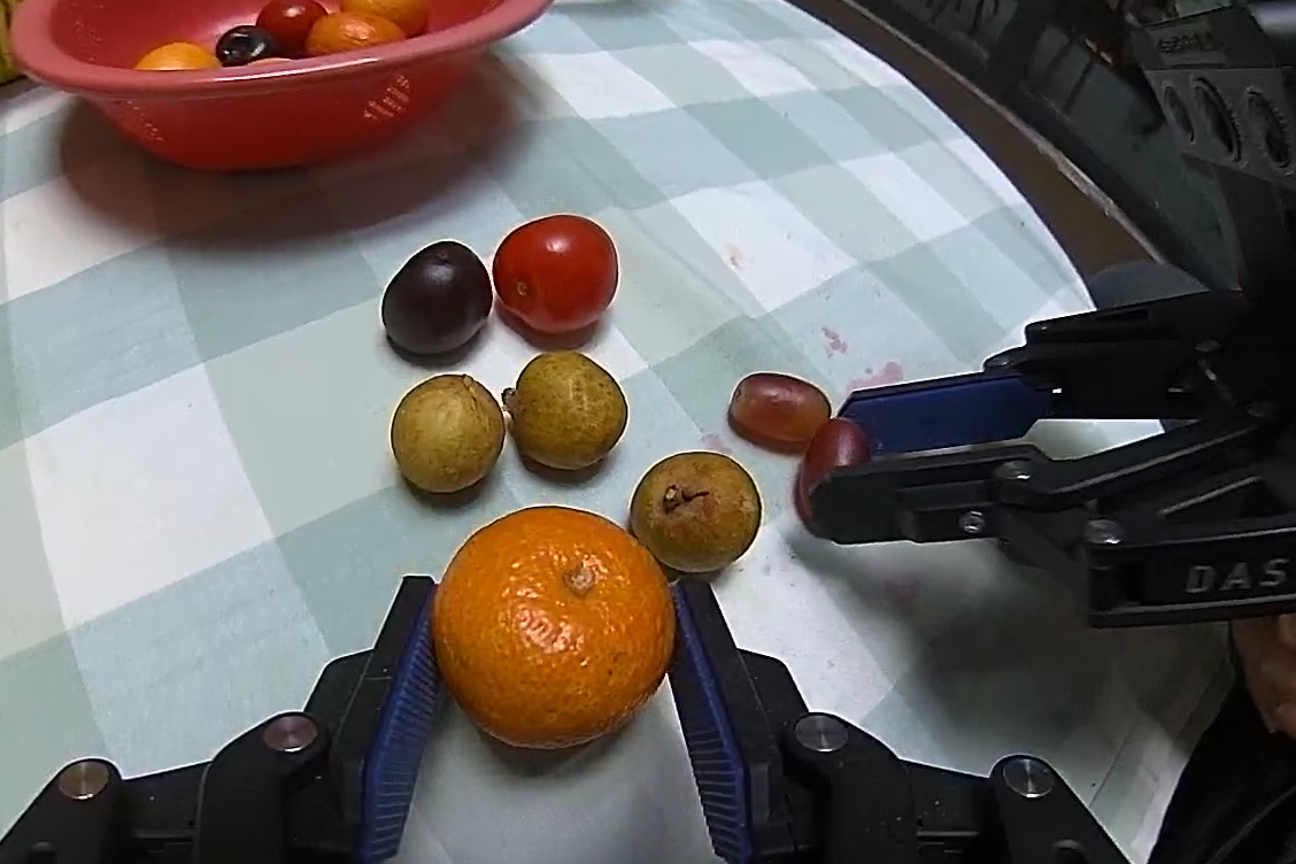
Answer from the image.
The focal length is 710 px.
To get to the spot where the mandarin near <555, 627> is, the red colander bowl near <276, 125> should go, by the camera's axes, 7.9 centimeters right, 11.3 centimeters down and 8.2 centimeters back.
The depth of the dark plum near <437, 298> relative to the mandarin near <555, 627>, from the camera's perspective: farther.
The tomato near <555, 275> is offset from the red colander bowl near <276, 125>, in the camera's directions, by 8.0 centimeters right, 4.8 centimeters down and 0.4 centimeters back.
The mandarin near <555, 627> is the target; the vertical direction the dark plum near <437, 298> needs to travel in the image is down.
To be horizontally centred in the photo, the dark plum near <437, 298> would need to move right.
